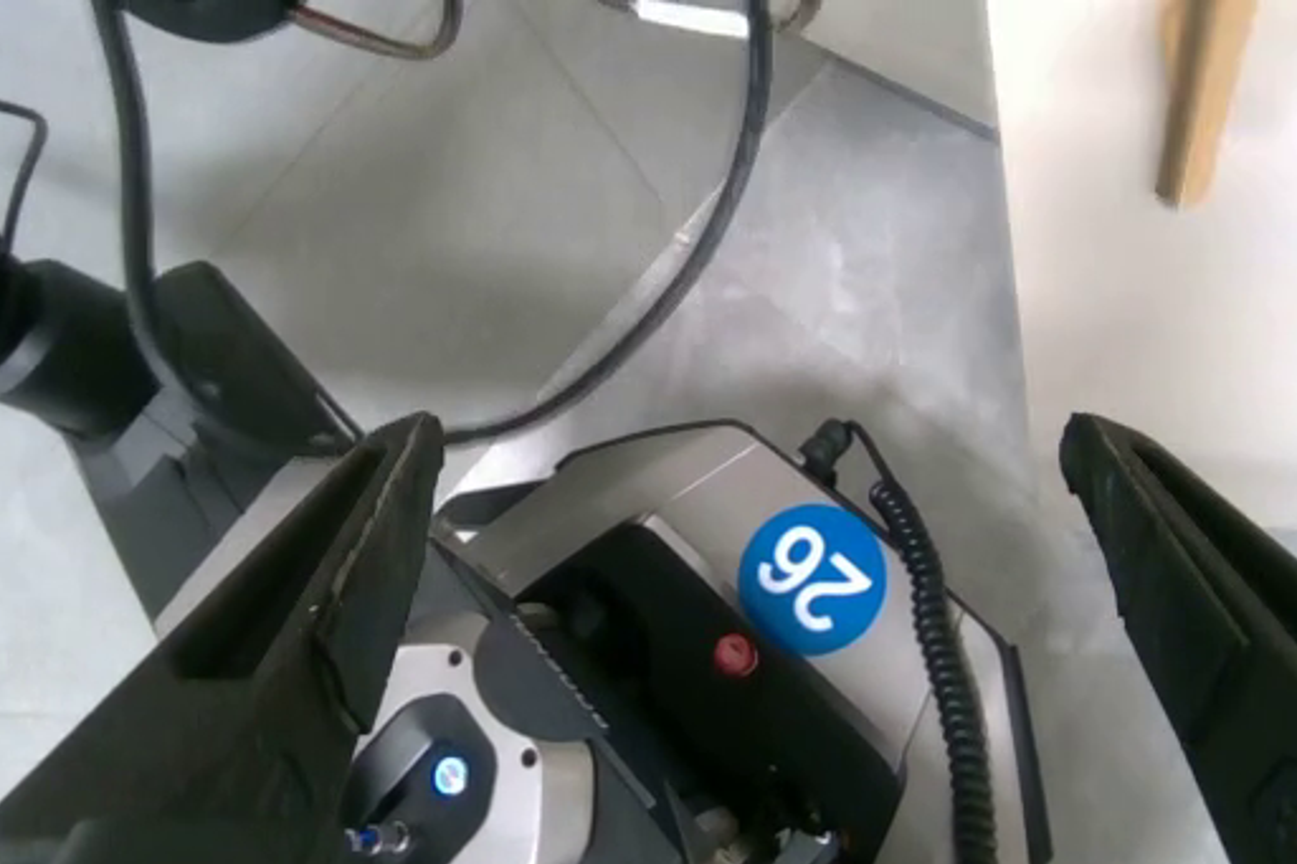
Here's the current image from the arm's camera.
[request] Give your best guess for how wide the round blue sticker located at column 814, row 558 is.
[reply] Just about 0.094 meters.
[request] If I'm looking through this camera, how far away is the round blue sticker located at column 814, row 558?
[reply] I'd say 0.533 meters.
